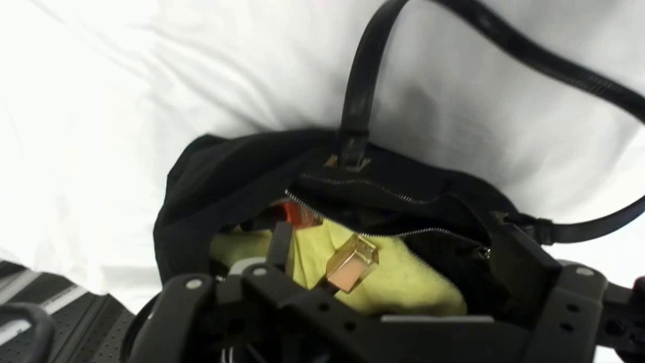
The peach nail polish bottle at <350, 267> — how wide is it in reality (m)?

Close to 0.035 meters.

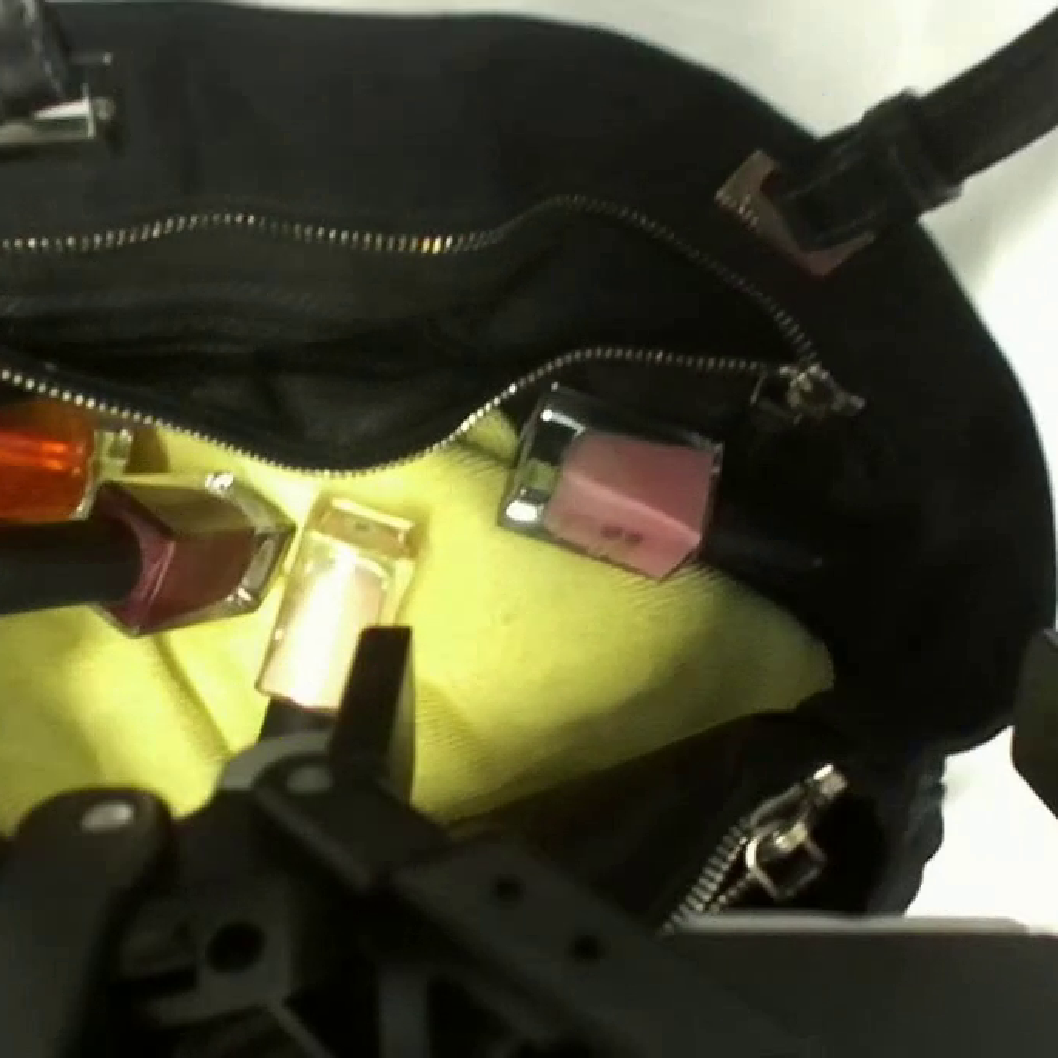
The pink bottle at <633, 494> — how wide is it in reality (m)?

Close to 0.045 meters.

